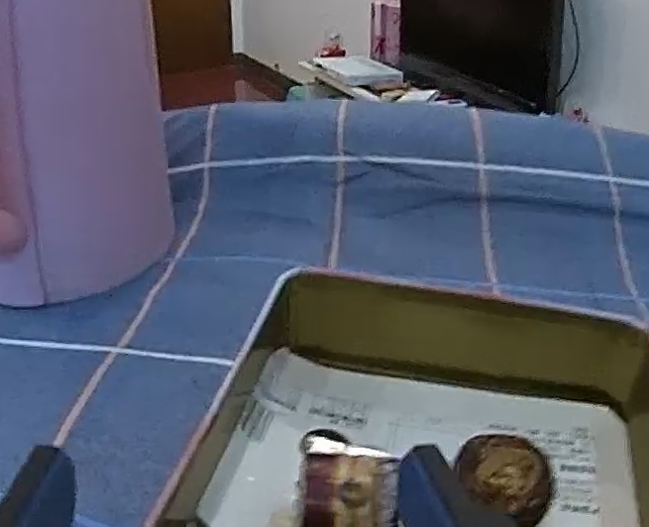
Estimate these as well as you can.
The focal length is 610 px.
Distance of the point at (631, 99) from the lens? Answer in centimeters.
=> I'd say 141.7 cm.
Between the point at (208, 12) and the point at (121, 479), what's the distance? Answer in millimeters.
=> Just about 4302 mm.
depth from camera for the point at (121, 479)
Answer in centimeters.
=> 19.3 cm.
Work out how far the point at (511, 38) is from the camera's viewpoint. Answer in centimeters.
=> Roughly 159.6 cm from the viewpoint.
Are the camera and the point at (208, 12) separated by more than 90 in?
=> yes
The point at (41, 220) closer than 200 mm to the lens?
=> no
